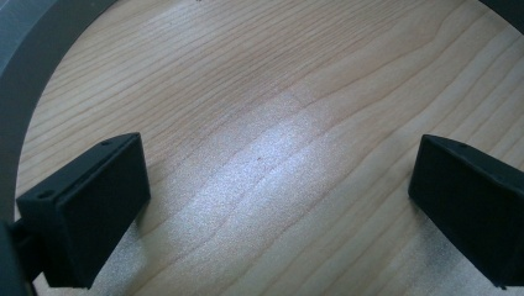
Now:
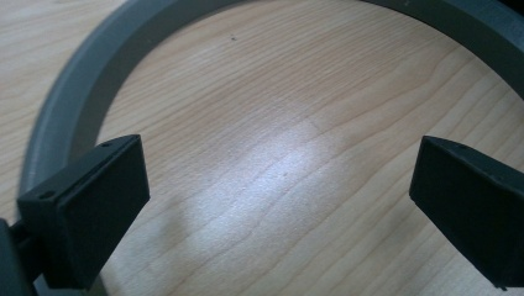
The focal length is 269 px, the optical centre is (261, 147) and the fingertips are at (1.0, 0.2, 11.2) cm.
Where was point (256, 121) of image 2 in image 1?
[224, 95]
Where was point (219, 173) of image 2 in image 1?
[180, 159]
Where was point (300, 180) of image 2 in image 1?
[278, 165]
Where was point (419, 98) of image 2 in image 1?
[422, 60]
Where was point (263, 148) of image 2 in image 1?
[233, 127]
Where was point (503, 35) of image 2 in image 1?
out of view
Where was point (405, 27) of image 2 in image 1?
out of view
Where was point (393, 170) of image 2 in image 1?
[391, 149]
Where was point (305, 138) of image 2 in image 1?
[284, 114]
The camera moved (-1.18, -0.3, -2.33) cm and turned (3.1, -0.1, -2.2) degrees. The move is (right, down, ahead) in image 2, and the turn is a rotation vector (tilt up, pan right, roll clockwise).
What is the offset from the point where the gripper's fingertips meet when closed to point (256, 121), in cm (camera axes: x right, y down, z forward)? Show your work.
In image 1: (224, 95)
Lens distortion: small
Without the rotation = (224, 95) rotated by (-3.1, 0.1, 2.2) degrees = (227, 109)
Parallax in x = 227 − 256 = -29 px
Pixels from centre = 227 − 261 = -34 px
Depth = (focal length × move right − pixels from centre × move ahead) ÷ parallax = (269 × (-1.18) − (-34) × (-2.33)) ÷ (-29) = (-317.42 − 79.22) ÷ (-29) = -396.64 ÷ (-29) = 13.7 cm
Right of the camera = (x − centre x) × depth ÷ focal length = (256 − 261) × 13.7 ÷ 269 = -0.3 cm
Down from the camera = (y − centre y) × depth ÷ focal length = (121 − 147) × 13.7 ÷ 269 = -1.3 cm
From the fingertips = (right, down, depth) − fingertips = (-0.3, -1.3, 13.7) − (1.0, 0.2, 11.2) = (-1.3, -1.5, 2.5) cm
Would closing now pinch that exact spot? no
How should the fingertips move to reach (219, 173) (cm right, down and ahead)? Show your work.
In image 1: (180, 159)
Lens distortion: small
Without the rotation = (180, 159) rotated by (-3.1, 0.1, 2.2) degrees = (180, 170)
Parallax in x = 180 − 219 = -39 px
Pixels from centre = 180 − 261 = -81 px
Depth = (focal length × move right − pixels from centre × move ahead) ÷ parallax = (269 × (-1.18) − (-81) × (-2.33)) ÷ (-39) = (-317.42 − 188.73) ÷ (-39) = -506.15 ÷ (-39) = 13.0 cm
Right of the camera = (x − centre x) × depth ÷ focal length = (219 − 261) × 13.0 ÷ 269 = -2.0 cm
Down from the camera = (y − centre y) × depth ÷ focal length = (173 − 147) × 13.0 ÷ 269 = 1.3 cm
From the fingertips = (right, down, depth) − fingertips = (-2.0, 1.3, 13.0) − (1.0, 0.2, 11.2) = (-3.0, 1.1, 1.8) cm
Would closing now pinch that exact spot? maybe
